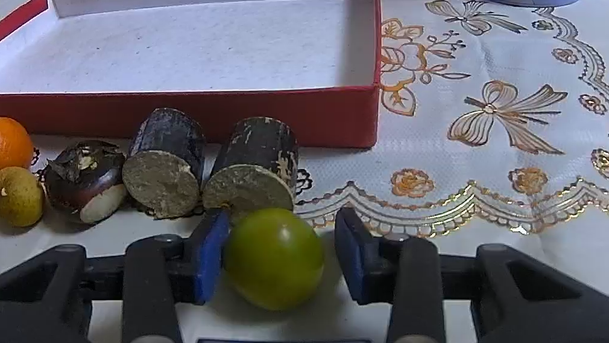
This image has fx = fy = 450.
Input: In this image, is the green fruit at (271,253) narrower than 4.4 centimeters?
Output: Yes
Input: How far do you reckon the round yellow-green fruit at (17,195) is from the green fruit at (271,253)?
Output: 12.9 centimeters
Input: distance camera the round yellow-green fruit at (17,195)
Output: 17.3 centimeters
